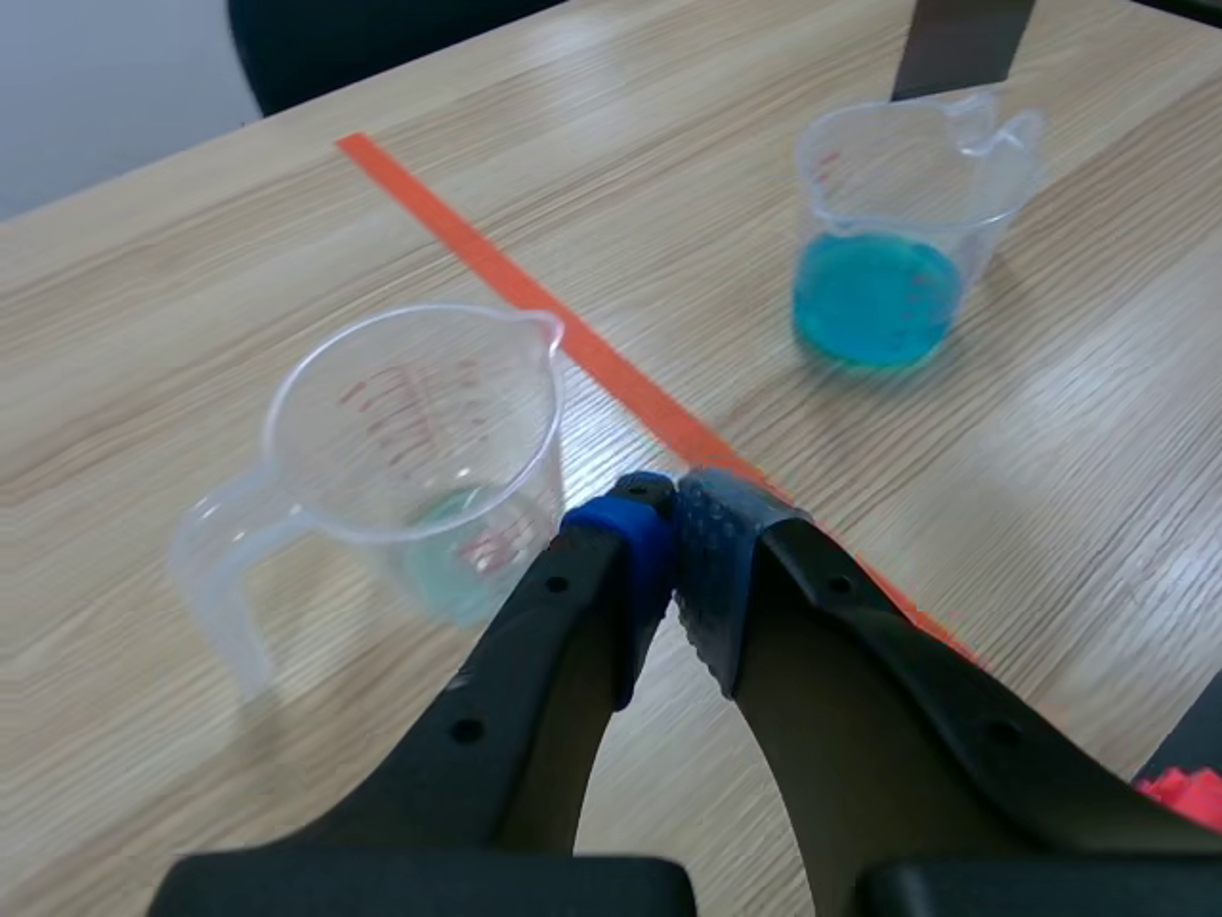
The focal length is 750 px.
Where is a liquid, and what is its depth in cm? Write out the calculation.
Pixel: (875, 297)
Edges: (795, 298), (959, 298)
Size in the image = 959 - 795 = 164 px
Actual size ≈ 6.9 cm
Distance from the camera = focal length * actual size / size in the image = 750 * 6.9 / 164 = 31.6 cm
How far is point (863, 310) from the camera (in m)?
0.314
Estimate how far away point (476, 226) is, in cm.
42.7
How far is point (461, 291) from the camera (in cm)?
39.4
